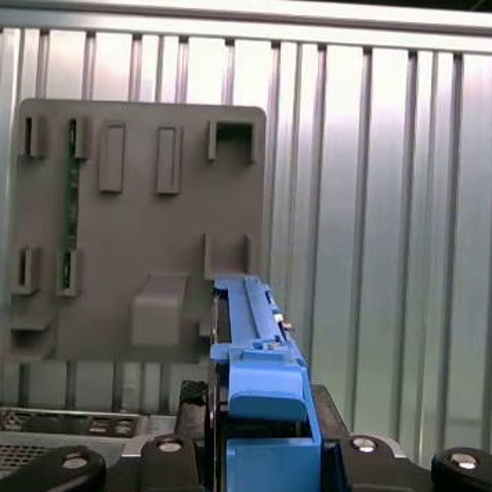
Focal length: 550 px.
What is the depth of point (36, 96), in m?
0.463
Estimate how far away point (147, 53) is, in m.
0.465
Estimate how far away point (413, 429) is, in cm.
46.9
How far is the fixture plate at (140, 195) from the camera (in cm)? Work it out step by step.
True size ≈ 21.4 cm
Edge pixels: (130, 359), (140, 102)
Size in the image = √((140 - 130)² + (359 - 102)²) = 257 px
Depth = focal length × true size / size in the image = 550 × 21.4 / 257 = 45.8 cm
